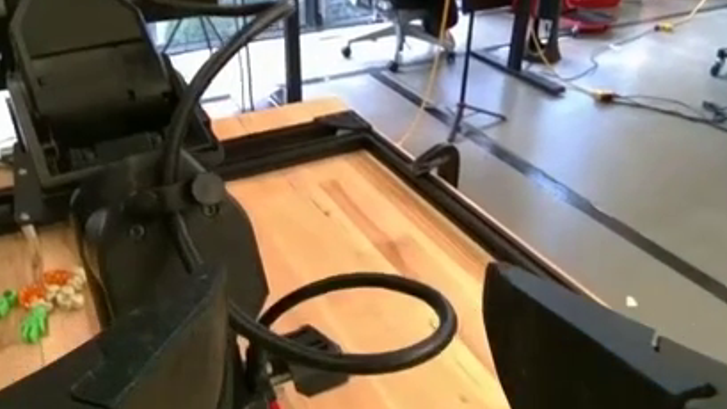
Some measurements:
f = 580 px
The spot at (x=617, y=208) lies at roughly 229.2 cm from the camera.
Comparing how far the spot at (x=685, y=2) and the spot at (x=20, y=349) are from the camera, the farther is the spot at (x=685, y=2).
Measured from the camera, the spot at (x=352, y=212) is 64.6 cm away.
The estimated depth of the spot at (x=651, y=102) from the camera is 320.3 cm.
The vector from the spot at (x=322, y=178) to the spot at (x=352, y=212) has a length of 8.1 cm.
